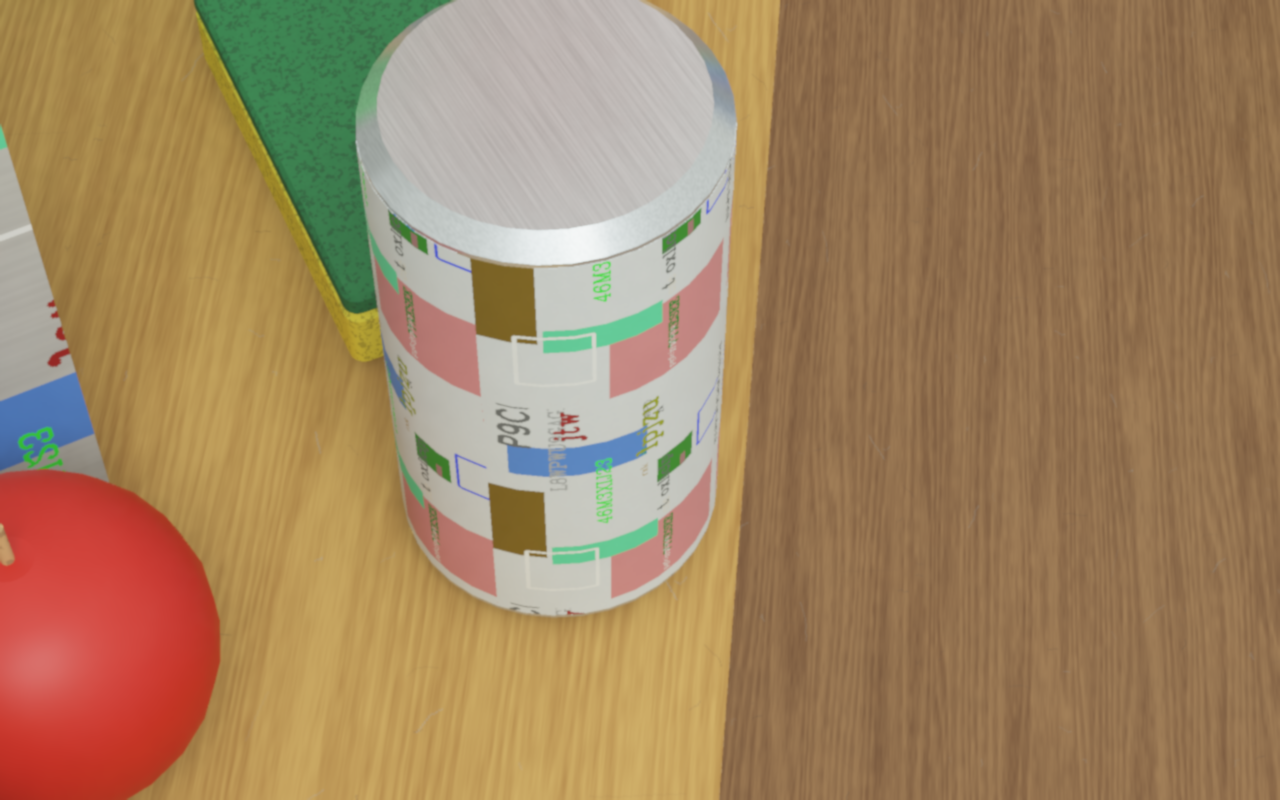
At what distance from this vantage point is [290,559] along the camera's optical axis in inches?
20.18

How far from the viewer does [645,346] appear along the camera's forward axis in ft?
1.424

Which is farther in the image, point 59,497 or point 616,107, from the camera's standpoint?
point 59,497

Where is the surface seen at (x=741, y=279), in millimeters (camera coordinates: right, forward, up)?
(23, 557, 27)

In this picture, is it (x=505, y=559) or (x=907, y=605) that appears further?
(x=907, y=605)

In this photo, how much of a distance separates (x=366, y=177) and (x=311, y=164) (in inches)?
5.01

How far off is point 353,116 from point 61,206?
0.073 m

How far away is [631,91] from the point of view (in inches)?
16.73

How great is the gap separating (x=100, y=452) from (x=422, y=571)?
7.7 cm

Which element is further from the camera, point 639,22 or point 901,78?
point 901,78

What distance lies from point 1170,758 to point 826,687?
20.5 centimetres

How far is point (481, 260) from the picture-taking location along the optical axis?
40.9 centimetres

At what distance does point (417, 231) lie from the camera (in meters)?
0.413

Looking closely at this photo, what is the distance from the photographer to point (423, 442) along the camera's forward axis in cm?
46.9

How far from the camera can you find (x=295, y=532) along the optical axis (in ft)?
1.695

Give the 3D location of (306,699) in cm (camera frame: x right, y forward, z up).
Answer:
(-6.7, 49.3, -6.0)

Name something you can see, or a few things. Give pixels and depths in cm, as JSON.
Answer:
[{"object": "can", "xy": [551, 291], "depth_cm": 41.3}]

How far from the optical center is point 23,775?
43.9cm
